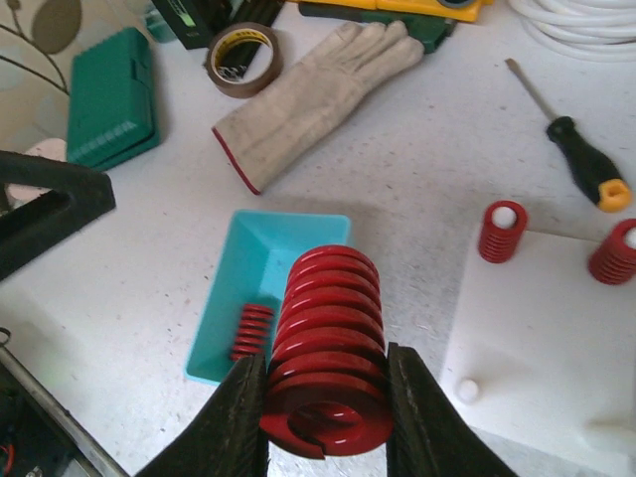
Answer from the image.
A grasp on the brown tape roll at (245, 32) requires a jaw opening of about 95 mm.
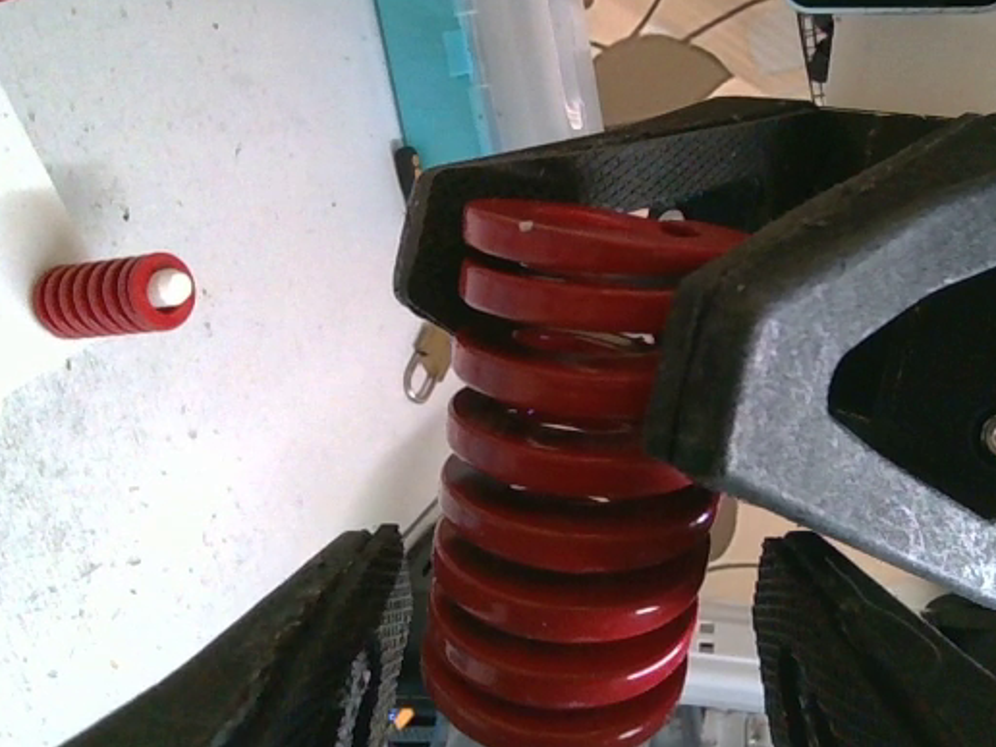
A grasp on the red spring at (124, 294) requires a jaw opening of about 28 mm.
